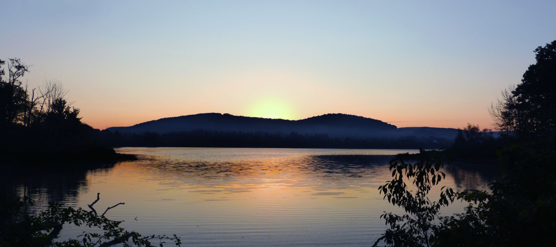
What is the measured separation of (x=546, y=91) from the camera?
1620 inches

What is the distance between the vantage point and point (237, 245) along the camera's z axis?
38.7ft

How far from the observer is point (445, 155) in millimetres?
6598

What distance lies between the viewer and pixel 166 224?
14.6m

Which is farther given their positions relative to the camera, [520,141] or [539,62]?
[539,62]

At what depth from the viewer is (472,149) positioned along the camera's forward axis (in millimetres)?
71938

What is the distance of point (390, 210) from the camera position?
1798 cm

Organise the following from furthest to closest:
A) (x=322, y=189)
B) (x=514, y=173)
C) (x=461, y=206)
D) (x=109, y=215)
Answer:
1. (x=322, y=189)
2. (x=461, y=206)
3. (x=109, y=215)
4. (x=514, y=173)

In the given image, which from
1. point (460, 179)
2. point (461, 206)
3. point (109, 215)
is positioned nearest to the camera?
point (109, 215)

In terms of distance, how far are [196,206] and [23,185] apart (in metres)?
15.5

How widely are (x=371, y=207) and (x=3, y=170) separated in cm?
3875

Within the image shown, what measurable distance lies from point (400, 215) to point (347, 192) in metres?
8.56

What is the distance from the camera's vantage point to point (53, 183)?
28500 millimetres

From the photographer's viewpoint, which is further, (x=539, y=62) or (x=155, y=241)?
(x=539, y=62)

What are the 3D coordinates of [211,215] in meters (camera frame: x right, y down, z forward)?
(-2.78, 3.84, 16.36)

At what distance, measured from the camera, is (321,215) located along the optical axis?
16.9 m

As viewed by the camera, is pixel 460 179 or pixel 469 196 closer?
pixel 469 196

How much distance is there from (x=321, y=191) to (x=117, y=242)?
17.8 meters

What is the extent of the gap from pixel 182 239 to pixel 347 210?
8.41 meters

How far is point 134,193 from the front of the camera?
922 inches

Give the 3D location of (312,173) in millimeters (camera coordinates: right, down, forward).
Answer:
(3497, 5101, 39750)

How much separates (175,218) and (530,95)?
42588 millimetres

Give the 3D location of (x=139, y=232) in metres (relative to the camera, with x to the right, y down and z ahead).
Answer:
(-4.73, 3.73, 13.49)
